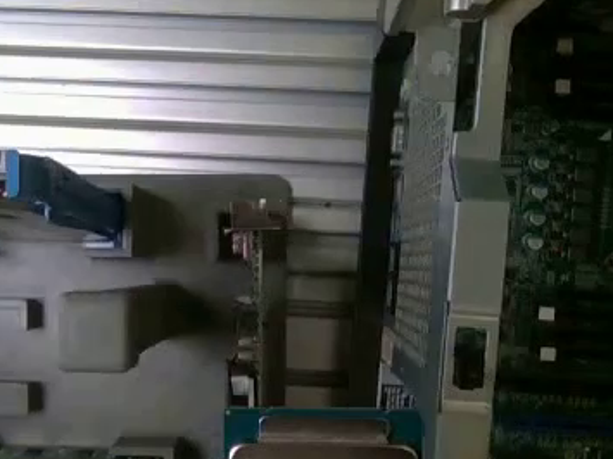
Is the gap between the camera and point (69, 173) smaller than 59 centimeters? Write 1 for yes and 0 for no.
1

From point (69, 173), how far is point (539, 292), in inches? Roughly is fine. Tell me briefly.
Straight-line distance, point (69, 173) to point (539, 292): 10 inches.

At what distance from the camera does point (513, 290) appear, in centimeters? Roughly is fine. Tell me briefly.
The distance between the lens and point (513, 290) is 37 centimeters.

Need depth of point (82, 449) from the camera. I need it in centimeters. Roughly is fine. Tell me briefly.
Looking through the camera, point (82, 449) is about 37 centimeters away.

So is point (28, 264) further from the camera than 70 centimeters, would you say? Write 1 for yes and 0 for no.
0

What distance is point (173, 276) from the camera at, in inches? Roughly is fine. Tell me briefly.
Point (173, 276) sits 15 inches from the camera.

